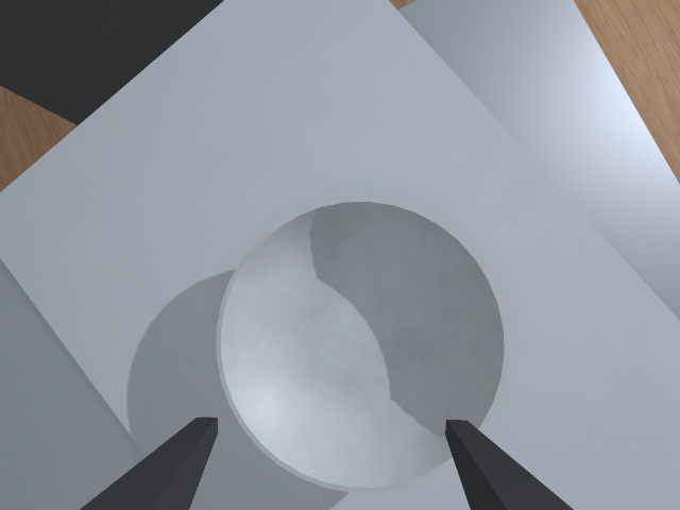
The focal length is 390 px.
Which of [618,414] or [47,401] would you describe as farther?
[47,401]

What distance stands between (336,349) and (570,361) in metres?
0.157

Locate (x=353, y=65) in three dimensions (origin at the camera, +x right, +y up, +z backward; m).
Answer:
(0.010, 0.137, -0.279)

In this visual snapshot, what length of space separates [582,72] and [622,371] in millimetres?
206

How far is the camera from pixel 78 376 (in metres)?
0.285

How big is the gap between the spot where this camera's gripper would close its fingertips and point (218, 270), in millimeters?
188

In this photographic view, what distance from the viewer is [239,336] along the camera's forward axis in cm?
24.9

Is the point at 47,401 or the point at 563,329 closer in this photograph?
the point at 563,329

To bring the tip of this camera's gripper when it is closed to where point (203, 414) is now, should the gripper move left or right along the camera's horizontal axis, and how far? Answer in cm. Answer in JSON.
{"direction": "left", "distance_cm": 9.5}

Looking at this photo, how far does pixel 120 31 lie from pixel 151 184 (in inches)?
16.94

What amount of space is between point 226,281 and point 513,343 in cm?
20.4

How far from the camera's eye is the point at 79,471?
0.281m

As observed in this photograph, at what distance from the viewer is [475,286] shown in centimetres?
23.8

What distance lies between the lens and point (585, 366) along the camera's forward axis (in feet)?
0.846

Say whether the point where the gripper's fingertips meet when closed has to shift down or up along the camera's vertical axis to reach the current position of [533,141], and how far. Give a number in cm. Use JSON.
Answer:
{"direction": "up", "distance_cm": 13.0}

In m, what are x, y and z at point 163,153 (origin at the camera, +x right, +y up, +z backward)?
(-0.131, 0.075, -0.286)

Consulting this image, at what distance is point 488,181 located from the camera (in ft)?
0.881

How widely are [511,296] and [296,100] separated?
20.6cm

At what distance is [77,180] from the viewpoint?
0.290 meters

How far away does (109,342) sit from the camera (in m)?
0.281

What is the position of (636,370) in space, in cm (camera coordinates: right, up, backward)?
(19.7, -7.6, -25.6)

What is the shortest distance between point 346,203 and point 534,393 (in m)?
0.179

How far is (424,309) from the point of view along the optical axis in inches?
10.35

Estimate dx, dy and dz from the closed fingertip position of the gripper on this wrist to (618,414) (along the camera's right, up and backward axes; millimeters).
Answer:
(186, -54, -139)
